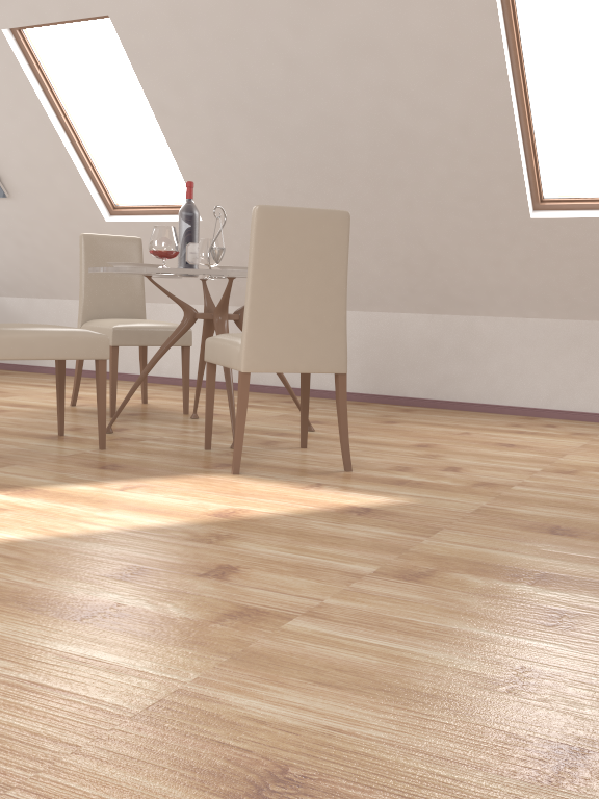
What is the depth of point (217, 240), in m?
4.389
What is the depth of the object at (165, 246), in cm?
400.0
